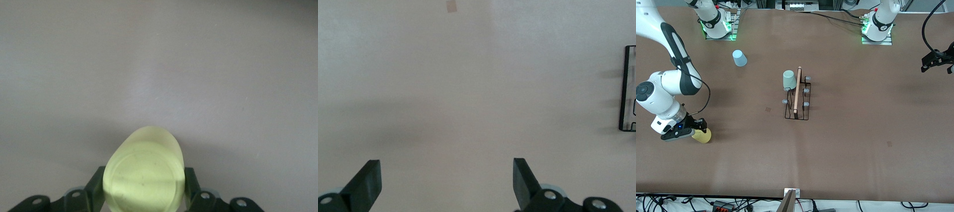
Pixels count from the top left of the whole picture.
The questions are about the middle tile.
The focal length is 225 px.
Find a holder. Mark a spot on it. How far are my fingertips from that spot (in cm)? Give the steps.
Where the fingertips would meet: pixel (448, 163), depth ~ 16.4 cm
Holder: pixel (626, 88), depth ~ 58.2 cm
Forward = object depth - fingertip depth = 58.2 - 16.4 = 41.8 cm
Right of the fingertips ~ 44.0 cm
Down from the fingertips ~ -3.5 cm
Total distance = sqrt(forward**2 + right**2 + down**2) = sqrt(41.8**2 + 44.0**2 + (-3.5)**2) = 60.8 cm
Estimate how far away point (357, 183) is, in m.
0.12
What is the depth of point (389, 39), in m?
0.57
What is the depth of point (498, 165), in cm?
60.6
